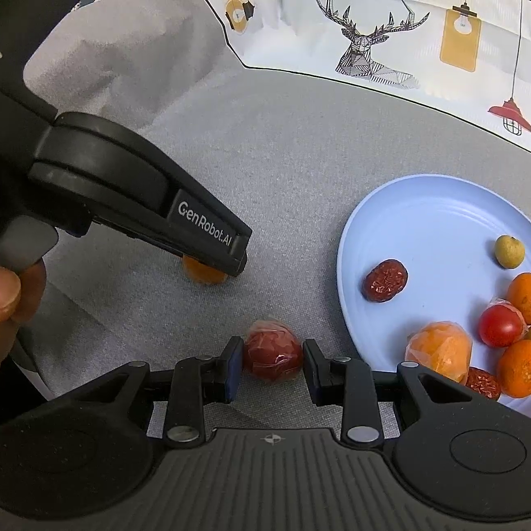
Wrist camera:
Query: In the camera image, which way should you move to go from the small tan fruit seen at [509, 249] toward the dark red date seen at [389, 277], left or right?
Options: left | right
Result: left
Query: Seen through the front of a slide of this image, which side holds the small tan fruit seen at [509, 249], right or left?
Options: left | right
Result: right
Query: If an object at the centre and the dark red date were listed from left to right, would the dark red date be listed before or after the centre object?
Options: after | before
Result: after
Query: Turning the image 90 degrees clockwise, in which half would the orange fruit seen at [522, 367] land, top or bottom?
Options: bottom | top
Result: bottom
